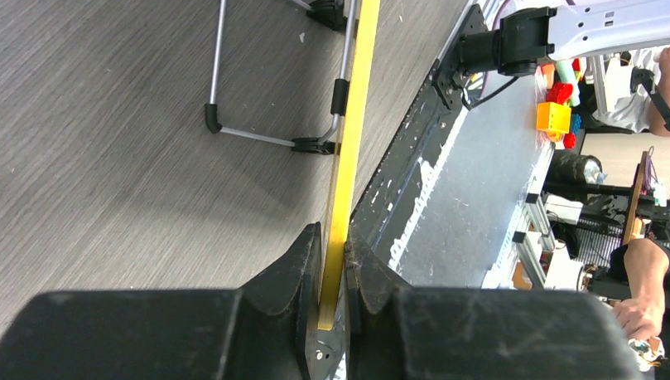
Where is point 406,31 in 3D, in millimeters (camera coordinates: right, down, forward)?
(101, -224, 507)

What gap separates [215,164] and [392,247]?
0.299 m

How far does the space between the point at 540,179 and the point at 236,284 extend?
36.09 inches

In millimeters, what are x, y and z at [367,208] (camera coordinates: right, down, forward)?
(43, 25, 482)

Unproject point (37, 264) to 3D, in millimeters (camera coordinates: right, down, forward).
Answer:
(-207, 52, 246)

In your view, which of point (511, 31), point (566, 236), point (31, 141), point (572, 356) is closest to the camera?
point (572, 356)

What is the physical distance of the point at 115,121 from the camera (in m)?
0.270

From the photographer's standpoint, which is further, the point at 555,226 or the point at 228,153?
the point at 555,226

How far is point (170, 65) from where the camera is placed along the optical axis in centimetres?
29.2

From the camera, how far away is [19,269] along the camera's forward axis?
0.785 feet

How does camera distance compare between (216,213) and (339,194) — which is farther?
(216,213)

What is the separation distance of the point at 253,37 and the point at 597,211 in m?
3.838

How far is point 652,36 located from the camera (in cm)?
41.6

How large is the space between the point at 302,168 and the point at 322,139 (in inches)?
1.51

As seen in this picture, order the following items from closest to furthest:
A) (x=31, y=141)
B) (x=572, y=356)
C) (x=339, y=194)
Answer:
(x=572, y=356) → (x=339, y=194) → (x=31, y=141)

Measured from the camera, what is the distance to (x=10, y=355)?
0.098 feet

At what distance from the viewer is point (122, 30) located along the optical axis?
26.7 cm

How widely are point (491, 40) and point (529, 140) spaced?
424mm

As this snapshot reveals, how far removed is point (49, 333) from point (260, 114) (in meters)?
0.340

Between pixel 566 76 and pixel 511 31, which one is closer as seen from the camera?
pixel 511 31

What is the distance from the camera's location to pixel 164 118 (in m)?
0.294

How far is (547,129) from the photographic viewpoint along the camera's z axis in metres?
0.901

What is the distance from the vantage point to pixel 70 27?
0.806 feet
